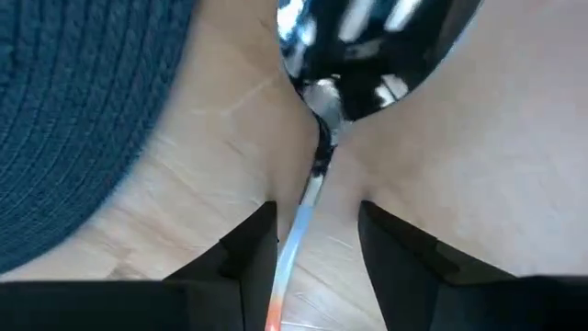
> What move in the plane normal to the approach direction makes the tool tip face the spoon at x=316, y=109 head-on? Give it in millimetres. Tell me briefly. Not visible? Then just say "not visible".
Slide 4 mm to the left and 41 mm up.
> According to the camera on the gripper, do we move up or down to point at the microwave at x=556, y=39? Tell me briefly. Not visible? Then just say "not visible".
not visible
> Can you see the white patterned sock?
no
